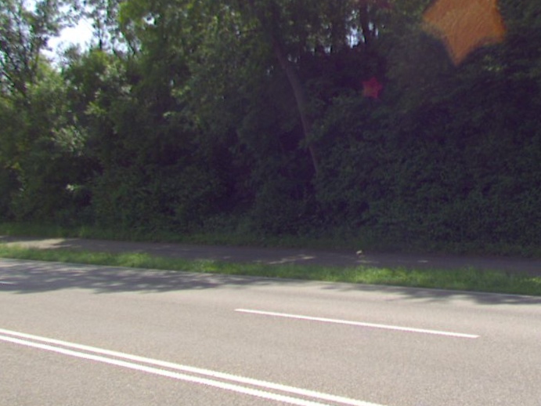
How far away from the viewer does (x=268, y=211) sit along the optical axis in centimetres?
2995

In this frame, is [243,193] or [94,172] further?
[94,172]

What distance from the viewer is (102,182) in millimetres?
42296

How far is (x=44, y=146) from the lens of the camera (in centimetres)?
4434

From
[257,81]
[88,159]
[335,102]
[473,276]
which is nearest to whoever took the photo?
[473,276]

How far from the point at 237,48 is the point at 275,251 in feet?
24.7

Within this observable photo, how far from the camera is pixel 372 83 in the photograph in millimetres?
30602

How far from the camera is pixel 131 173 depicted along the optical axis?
123 feet

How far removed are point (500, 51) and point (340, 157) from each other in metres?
7.53

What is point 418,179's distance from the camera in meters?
24.3

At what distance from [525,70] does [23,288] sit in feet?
45.7

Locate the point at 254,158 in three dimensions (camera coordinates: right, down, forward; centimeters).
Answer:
(-57, -171, 3099)

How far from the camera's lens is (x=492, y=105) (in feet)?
72.1

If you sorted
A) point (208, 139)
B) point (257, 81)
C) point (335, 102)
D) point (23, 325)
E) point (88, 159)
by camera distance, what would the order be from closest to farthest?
point (23, 325) < point (335, 102) < point (257, 81) < point (208, 139) < point (88, 159)

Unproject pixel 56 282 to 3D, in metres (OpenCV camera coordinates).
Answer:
(-4.70, 1.71, 18.05)

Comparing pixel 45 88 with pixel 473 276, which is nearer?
pixel 473 276

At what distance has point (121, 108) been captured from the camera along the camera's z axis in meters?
38.7

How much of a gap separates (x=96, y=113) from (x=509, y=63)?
2314 centimetres

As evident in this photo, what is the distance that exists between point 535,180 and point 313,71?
15.2 meters

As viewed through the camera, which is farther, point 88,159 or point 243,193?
point 88,159

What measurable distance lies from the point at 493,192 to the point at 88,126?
27970 millimetres

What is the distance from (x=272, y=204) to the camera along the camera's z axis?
29562 mm

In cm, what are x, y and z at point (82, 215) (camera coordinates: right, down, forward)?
(-966, 60, 4206)
